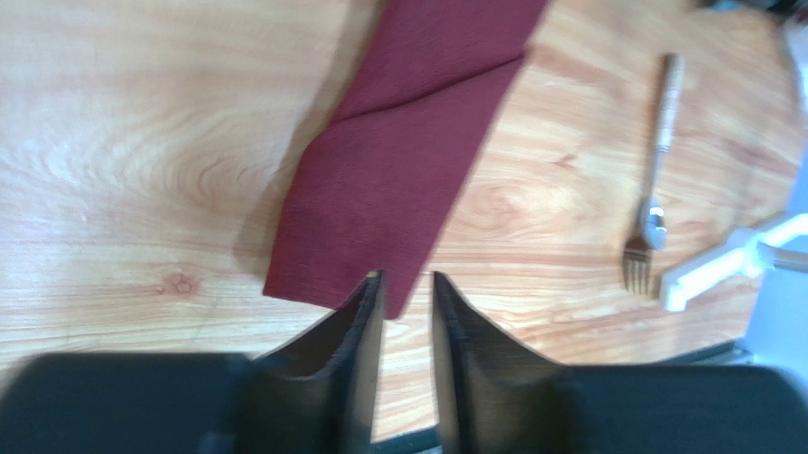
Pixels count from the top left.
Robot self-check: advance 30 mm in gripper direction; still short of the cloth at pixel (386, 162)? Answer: yes
